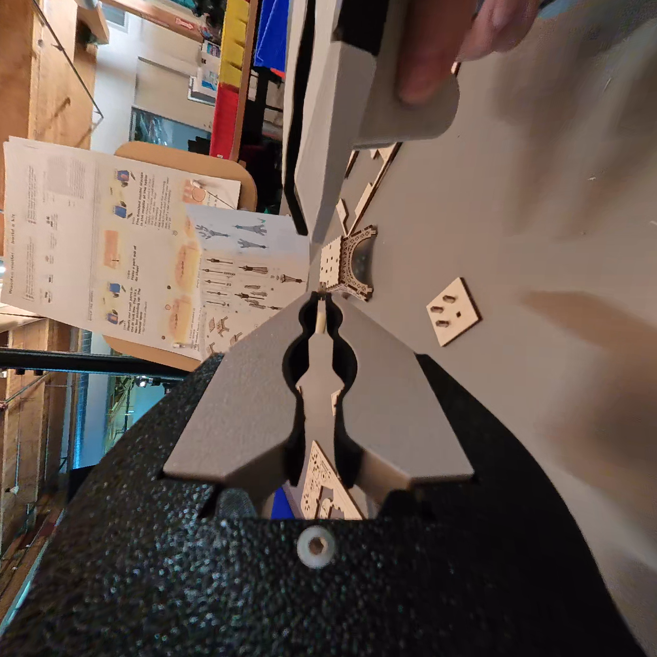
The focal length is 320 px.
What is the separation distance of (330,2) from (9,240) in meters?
0.736

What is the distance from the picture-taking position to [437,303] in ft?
0.699

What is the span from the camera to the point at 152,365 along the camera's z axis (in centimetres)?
83.5

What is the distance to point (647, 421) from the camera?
0.116 metres

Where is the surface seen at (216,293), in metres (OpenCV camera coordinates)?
(-0.172, -0.053, 0.476)

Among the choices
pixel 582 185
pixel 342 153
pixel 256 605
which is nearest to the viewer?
pixel 256 605

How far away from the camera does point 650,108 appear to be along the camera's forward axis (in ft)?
0.410

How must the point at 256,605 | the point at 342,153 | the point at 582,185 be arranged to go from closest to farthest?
the point at 256,605 < the point at 342,153 < the point at 582,185

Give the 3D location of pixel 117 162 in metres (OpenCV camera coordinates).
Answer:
(-0.325, -0.253, 0.476)

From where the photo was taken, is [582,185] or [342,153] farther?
[582,185]

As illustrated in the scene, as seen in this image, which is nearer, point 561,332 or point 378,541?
point 378,541

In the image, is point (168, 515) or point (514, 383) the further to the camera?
point (514, 383)

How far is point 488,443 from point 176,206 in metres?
0.535

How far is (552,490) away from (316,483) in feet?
1.069

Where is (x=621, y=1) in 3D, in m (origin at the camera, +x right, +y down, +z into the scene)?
(0.122, -0.136, 0.137)

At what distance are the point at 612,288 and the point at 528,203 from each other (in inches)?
2.37

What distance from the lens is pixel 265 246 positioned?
439mm

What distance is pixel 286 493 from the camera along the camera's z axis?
44.9 centimetres

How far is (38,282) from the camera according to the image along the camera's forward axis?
1.795ft

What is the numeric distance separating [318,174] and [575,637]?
0.127 metres

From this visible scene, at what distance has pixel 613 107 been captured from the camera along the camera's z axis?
13.6 cm

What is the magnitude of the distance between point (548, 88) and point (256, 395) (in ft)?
0.667

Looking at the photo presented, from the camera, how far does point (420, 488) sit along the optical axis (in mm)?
63
